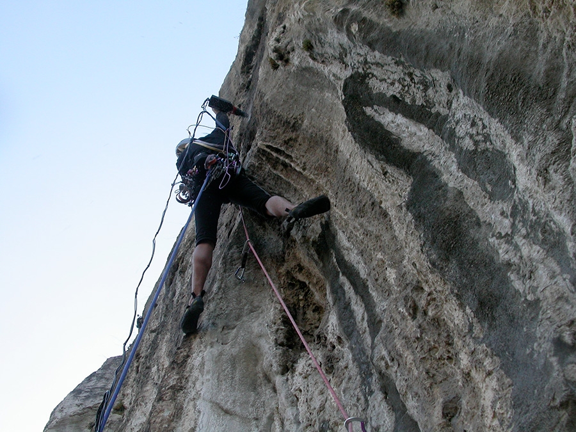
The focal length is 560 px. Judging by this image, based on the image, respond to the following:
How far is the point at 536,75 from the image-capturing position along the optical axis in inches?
104

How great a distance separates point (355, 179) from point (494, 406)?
6.68 ft

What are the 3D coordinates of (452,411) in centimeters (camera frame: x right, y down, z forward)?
(83, 99, 283)

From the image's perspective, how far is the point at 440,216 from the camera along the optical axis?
3.23m

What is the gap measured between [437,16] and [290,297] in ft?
8.71

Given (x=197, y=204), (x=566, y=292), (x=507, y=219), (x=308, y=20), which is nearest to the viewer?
(x=566, y=292)

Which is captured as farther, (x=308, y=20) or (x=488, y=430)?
(x=308, y=20)

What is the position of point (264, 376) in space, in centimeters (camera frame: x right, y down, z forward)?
(-19, 129, 447)

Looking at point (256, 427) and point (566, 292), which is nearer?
point (566, 292)

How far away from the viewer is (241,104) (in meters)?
7.48

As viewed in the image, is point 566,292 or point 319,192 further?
point 319,192

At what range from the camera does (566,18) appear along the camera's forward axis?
2.49 meters

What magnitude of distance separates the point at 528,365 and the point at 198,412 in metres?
2.69

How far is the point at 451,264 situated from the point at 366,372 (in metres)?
0.94

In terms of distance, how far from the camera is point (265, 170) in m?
5.75

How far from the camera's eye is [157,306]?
272 inches

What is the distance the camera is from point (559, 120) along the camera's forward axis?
2.52m

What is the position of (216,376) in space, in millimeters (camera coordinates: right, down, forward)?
(-574, 1288, 4492)

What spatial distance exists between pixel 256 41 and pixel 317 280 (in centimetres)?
392

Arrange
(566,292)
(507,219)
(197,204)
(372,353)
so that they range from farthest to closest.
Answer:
(197,204) > (372,353) > (507,219) > (566,292)

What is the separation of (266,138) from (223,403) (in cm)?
261

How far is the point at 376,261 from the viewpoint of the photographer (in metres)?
3.81

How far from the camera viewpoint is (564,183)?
8.00 feet
